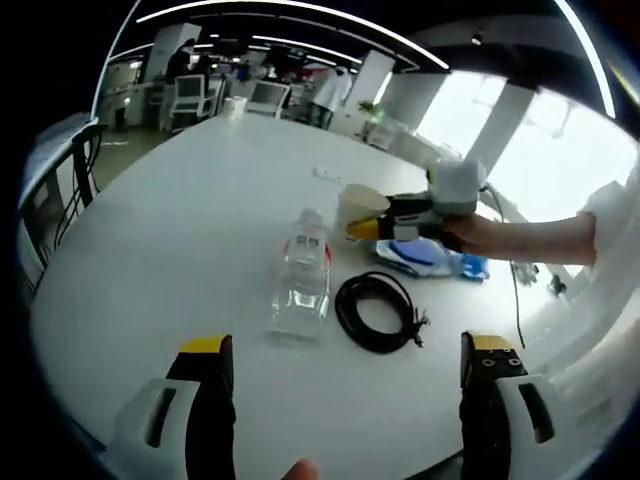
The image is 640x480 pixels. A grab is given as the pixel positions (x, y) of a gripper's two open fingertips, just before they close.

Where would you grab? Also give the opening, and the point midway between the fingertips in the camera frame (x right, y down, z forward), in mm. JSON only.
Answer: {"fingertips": [[270, 269], [333, 275]], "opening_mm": 73, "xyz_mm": [-41, 29, 232]}

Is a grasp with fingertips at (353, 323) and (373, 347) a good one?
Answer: No

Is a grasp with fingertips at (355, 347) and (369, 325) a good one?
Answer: Yes

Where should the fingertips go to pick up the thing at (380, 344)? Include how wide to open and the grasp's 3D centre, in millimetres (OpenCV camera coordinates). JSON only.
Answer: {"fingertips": [[392, 324], [422, 353]], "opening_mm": 55, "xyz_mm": [83, 115, 237]}

